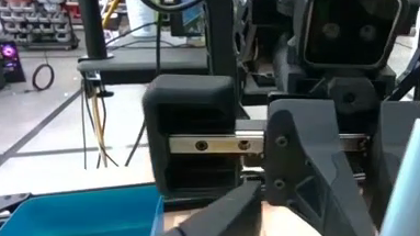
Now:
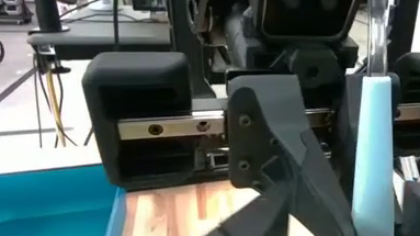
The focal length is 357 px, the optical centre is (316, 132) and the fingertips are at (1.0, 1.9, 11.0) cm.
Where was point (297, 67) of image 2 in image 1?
[335, 93]
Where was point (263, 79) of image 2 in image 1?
[301, 103]
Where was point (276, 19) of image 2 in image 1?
[317, 48]
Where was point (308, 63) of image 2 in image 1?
[345, 89]
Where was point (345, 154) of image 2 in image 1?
[378, 179]
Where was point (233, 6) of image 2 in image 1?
[280, 37]
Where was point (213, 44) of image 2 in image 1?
[258, 72]
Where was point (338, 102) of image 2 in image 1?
[373, 128]
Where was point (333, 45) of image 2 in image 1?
[371, 73]
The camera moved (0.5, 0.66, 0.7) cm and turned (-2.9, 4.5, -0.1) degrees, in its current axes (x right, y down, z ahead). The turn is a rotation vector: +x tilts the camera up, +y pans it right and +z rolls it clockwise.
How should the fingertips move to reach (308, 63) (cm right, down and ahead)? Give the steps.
In image 1: (345, 89)
Lens distortion: small
With the camera's turn undone = (345, 89) rotated by (2.9, -4.5, 0.1) degrees = (317, 71)
Parallax in x = 317 - 308 = 9 px, too small to triangulate
Depth by eye ≈ 16.9 cm
Right of the camera = (x - centre x) · depth / focal length = (308 - 316) · 16.9 / 357 = -0.4 cm
Down from the camera = (y - centre y) · depth / focal length = (63 - 132) · 16.9 / 357 = -3.3 cm
From the fingertips = (right, down, depth) - fingertips = (-0.4, -3.3, 16.9) - (1.0, 1.9, 11.0) = (-1.4, -5.2, 5.9) cm
Between the fingers? no
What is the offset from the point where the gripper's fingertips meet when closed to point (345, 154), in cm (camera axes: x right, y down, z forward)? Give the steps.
In image 1: (378, 179)
Lens distortion: small
With the camera's turn undone = (378, 179) rotated by (2.9, -4.5, 0.1) degrees = (349, 160)
Parallax in y = 160 - 154 = 6 px, too small to triangulate
Depth by eye ≈ 15.7 cm
Right of the camera = (x - centre x) · depth / focal length = (345 - 316) · 15.7 / 357 = 1.3 cm
Down from the camera = (y - centre y) · depth / focal length = (154 - 132) · 15.7 / 357 = 1.0 cm
From the fingertips = (right, down, depth) - fingertips = (1.3, 1.0, 15.7) - (1.0, 1.9, 11.0) = (0.3, -0.9, 4.7) cm
Between the fingers? no
